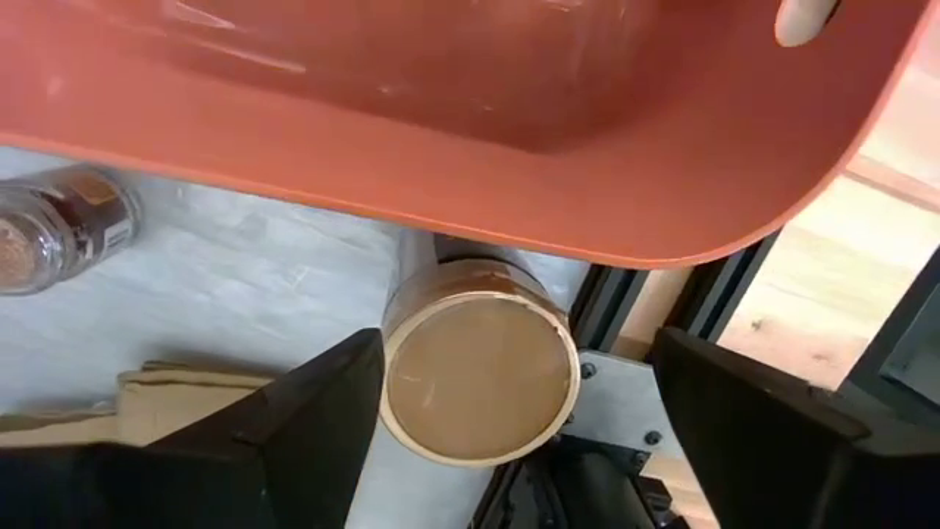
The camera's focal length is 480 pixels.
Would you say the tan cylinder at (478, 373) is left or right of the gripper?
left
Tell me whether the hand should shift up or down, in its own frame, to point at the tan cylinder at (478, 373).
down
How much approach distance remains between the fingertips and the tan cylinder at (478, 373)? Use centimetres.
2.1 cm
